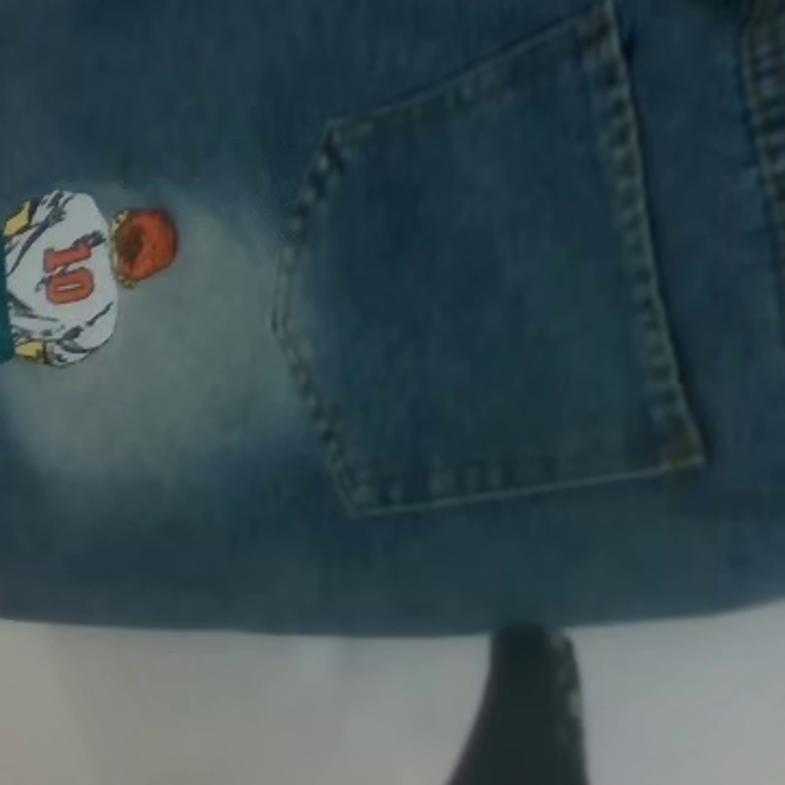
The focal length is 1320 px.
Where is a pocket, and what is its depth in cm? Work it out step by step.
Pixel: (493, 263)
Edge pixels: (428, 89), (512, 497)
Size in pixels = √((512 − 428)² + (497 − 89)²) = 417 px
Physical size ≈ 11.2 cm
Depth = focal length × physical size ÷ size in pixels = 1320 × 11.2 ÷ 417 = 35.5 cm
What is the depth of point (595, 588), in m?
0.32
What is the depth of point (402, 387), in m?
0.36
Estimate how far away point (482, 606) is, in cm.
34.1
